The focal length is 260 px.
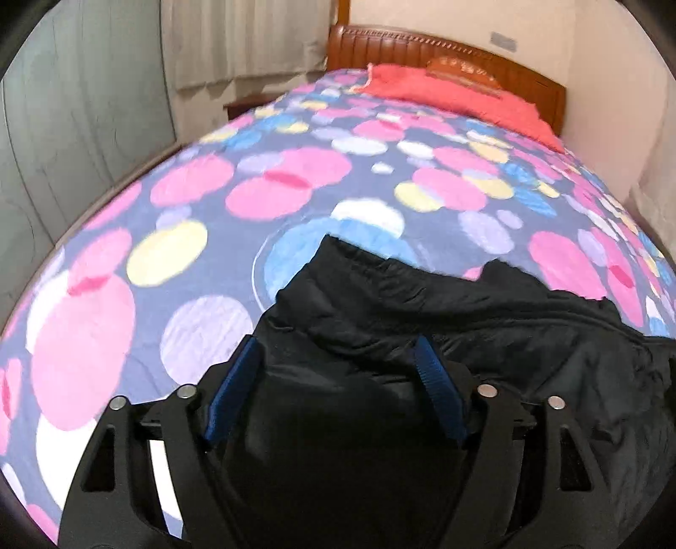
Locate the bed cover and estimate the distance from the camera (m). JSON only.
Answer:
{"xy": [253, 190], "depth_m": 0.319}

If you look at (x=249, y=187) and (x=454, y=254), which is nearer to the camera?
(x=454, y=254)

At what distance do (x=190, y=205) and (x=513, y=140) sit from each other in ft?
3.13

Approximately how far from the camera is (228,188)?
32.3cm

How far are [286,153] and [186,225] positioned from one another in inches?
8.93

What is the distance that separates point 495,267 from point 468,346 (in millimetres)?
98

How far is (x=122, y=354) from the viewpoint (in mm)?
150

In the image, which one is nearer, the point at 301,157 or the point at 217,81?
the point at 301,157

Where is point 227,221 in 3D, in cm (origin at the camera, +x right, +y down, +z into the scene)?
(-12.5, -5.9, 27.0)

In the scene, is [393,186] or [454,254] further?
[393,186]

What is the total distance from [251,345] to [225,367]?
19mm

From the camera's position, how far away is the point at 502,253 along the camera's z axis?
0.26m

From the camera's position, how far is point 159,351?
0.520 ft

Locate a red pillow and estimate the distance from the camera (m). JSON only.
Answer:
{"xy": [443, 93], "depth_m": 0.811}

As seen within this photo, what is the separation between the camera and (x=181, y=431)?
0.05 m

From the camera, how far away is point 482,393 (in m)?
0.07

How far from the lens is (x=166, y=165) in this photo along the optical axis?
1.275 feet

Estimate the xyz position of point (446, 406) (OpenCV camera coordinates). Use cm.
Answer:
(3.5, 4.4, 7.2)

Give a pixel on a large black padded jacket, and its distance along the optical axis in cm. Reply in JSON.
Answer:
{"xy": [464, 303], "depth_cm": 15.2}

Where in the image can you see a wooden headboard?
(422, 46)

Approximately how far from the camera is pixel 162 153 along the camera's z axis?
5.314ft
